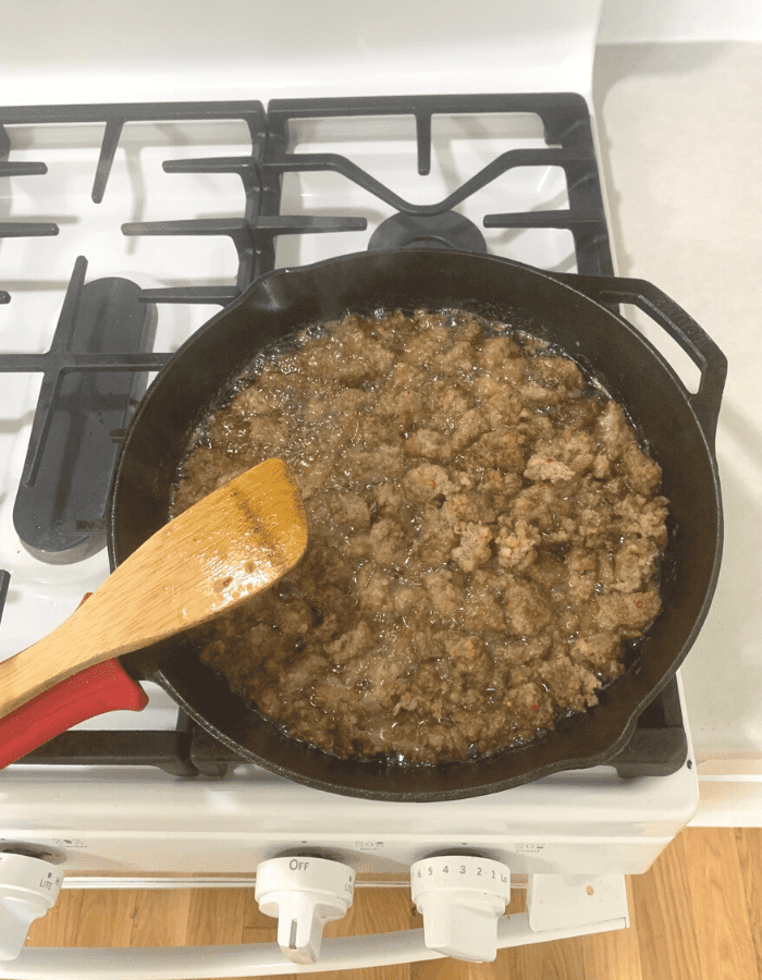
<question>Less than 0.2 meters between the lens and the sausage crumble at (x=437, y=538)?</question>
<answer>No</answer>
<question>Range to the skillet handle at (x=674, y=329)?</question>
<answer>Approx. 48.1 centimeters</answer>
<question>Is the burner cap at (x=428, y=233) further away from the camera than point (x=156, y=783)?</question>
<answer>Yes</answer>
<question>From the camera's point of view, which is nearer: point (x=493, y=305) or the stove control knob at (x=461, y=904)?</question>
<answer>The stove control knob at (x=461, y=904)</answer>
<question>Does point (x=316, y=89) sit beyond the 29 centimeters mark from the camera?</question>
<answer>Yes</answer>
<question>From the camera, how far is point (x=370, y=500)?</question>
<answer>Approx. 50.4 centimeters</answer>
